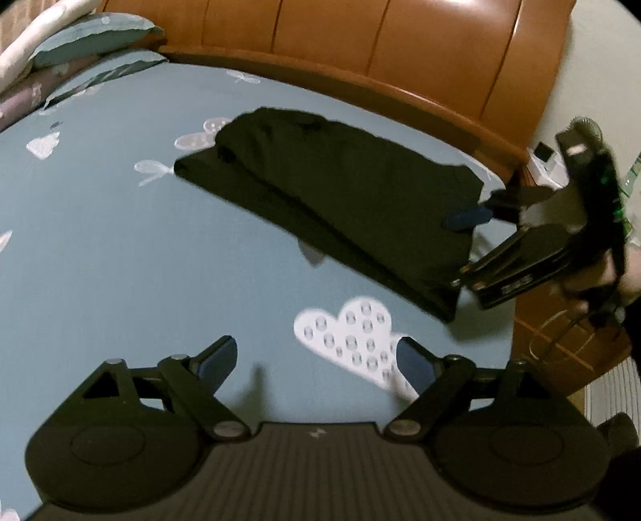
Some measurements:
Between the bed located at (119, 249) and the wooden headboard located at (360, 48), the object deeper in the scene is the wooden headboard.
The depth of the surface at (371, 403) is 0.192 meters.
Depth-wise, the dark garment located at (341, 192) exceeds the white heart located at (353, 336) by 0.058 meters.
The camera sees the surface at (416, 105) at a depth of 0.505 meters.
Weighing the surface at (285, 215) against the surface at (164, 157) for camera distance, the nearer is the surface at (285, 215).
